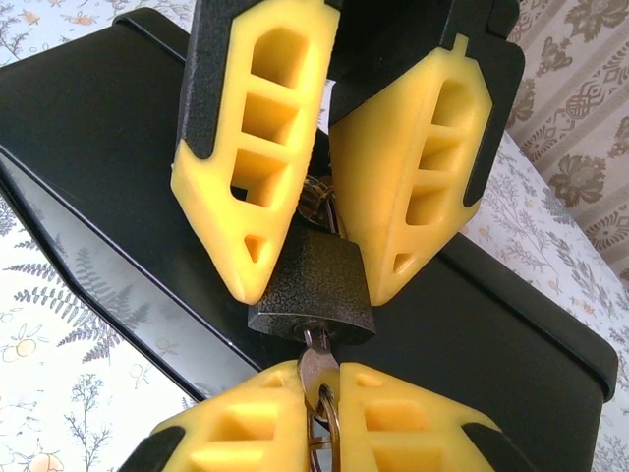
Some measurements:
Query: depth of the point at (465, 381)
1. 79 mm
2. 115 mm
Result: 2
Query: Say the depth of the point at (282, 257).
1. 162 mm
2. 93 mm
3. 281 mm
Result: 2
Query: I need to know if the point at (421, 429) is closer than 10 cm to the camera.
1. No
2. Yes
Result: 2
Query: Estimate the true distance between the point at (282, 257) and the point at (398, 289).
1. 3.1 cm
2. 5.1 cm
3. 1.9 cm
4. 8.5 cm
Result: 1
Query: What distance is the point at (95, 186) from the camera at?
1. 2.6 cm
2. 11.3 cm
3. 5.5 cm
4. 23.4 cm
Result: 2
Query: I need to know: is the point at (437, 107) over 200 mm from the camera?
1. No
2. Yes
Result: 1
